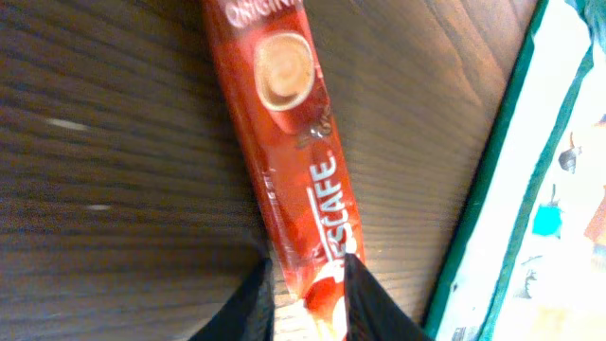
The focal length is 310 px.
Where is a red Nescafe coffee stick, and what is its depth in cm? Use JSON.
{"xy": [289, 124], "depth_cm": 7.3}
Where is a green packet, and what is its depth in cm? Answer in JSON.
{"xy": [530, 190], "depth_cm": 19.6}
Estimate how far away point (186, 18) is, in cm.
6.5
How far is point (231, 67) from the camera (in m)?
0.066
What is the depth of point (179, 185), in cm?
7.3
